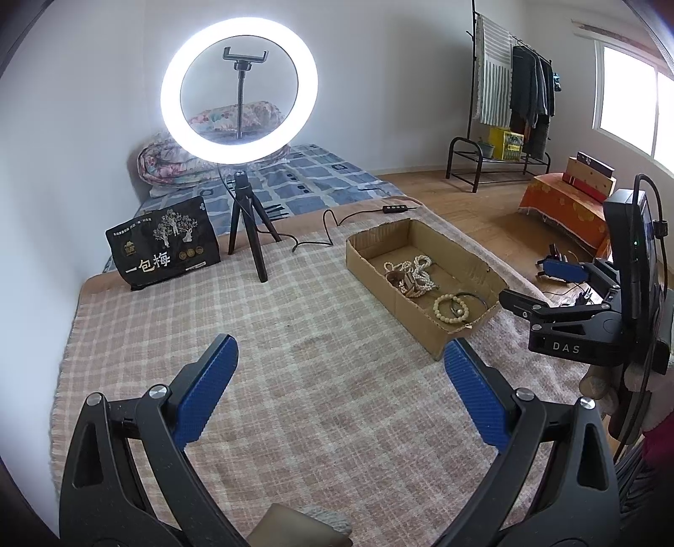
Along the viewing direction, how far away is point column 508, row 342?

33 cm

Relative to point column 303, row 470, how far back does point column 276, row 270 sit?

28 cm

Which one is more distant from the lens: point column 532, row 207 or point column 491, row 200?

point column 491, row 200

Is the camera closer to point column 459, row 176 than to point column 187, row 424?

no

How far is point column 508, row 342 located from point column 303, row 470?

34 cm

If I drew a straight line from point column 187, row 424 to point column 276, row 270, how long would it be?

44 cm

